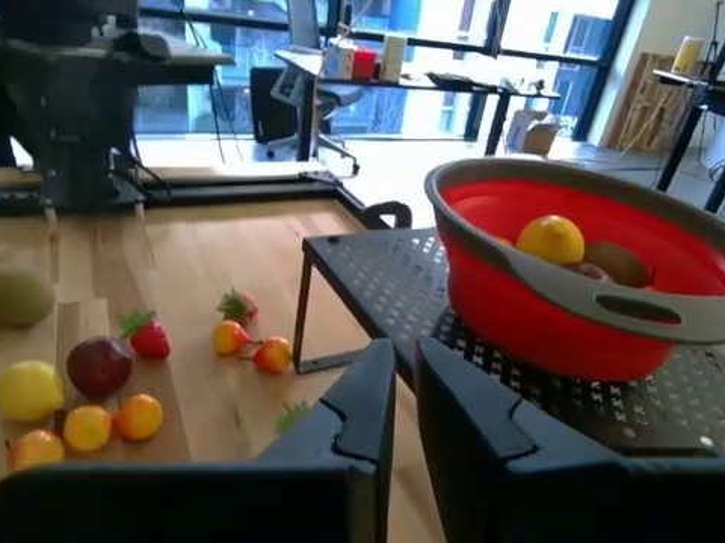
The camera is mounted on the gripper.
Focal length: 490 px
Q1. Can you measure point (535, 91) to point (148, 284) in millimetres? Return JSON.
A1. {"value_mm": 3061}

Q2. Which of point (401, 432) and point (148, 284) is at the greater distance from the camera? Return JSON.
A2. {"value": "point (148, 284)"}

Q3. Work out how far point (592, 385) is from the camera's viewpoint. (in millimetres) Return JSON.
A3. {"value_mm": 270}

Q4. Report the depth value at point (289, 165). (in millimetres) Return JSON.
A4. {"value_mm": 911}

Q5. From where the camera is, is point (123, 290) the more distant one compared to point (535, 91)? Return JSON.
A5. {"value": false}

